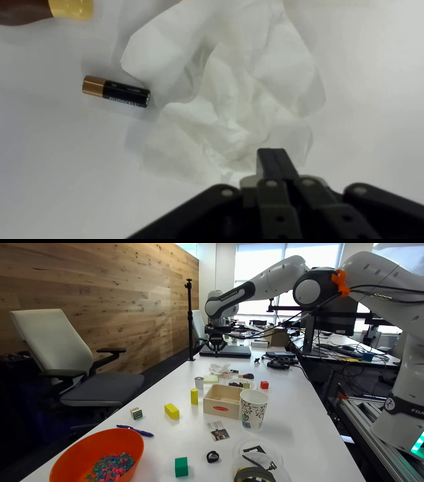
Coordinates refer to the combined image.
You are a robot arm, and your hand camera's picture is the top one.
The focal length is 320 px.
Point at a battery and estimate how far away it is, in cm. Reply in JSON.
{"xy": [117, 92], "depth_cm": 23.0}
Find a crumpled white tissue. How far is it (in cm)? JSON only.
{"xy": [235, 108], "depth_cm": 22.3}
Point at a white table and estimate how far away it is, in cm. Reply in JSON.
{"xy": [392, 99], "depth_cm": 24.1}
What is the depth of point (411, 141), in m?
0.25
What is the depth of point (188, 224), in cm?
10.2
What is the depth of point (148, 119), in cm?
25.2
